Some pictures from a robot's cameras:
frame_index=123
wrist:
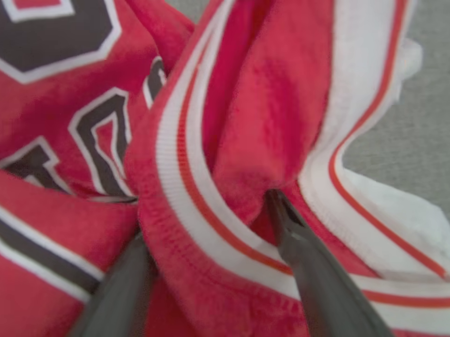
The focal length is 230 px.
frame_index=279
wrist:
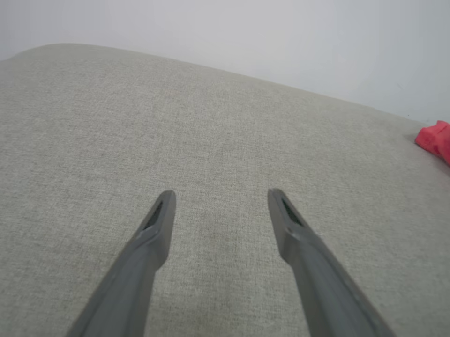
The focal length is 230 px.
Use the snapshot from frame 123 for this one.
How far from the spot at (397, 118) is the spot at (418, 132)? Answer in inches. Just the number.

0.6

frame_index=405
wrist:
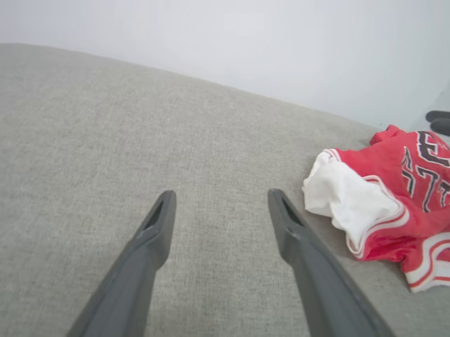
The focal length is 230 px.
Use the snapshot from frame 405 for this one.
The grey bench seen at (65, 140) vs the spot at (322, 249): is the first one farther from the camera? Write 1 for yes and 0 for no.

1

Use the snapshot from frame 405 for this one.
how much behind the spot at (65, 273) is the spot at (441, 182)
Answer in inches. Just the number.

5.8

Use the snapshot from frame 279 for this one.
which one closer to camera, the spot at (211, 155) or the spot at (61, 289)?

spot at (61, 289)

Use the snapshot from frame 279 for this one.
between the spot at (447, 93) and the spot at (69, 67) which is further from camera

spot at (447, 93)

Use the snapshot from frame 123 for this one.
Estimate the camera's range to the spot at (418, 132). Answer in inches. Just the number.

5.1

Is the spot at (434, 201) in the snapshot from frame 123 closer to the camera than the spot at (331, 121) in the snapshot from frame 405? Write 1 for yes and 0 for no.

1

